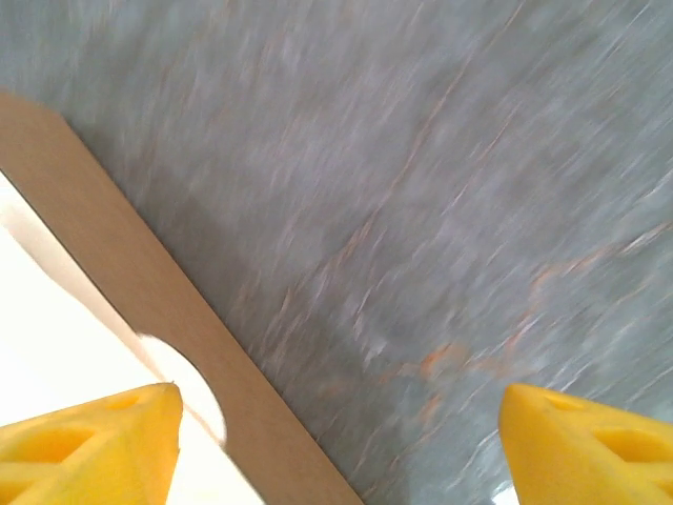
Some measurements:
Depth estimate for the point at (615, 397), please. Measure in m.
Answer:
I'd say 0.142 meters.
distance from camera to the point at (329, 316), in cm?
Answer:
14.6 centimeters.
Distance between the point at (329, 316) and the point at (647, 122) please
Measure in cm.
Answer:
The distance is about 12.8 centimeters.
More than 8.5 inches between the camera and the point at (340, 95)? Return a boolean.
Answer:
false
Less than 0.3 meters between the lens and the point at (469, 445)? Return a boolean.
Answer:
true
